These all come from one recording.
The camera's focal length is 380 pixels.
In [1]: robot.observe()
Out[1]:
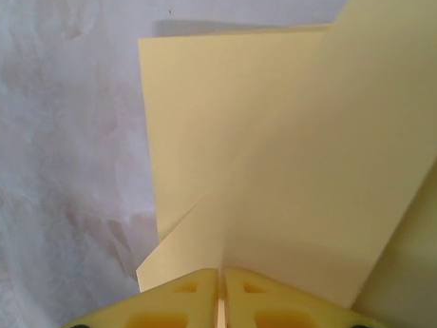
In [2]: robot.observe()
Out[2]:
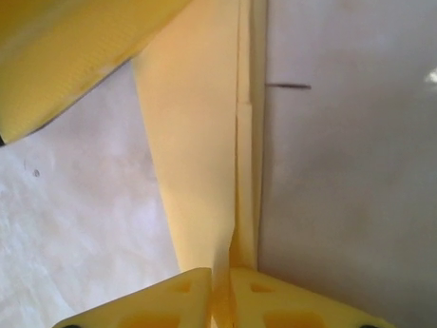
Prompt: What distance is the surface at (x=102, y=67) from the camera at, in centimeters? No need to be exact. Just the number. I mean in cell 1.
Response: 12

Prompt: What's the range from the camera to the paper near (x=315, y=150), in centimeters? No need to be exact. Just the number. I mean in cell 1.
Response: 7

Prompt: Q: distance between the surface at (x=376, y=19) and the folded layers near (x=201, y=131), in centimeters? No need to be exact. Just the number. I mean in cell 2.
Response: 4

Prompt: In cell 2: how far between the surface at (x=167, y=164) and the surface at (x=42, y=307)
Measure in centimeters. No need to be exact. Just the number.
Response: 12

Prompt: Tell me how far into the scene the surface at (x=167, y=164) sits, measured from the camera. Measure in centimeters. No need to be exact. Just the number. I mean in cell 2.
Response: 10

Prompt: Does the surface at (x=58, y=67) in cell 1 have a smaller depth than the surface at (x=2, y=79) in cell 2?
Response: No.

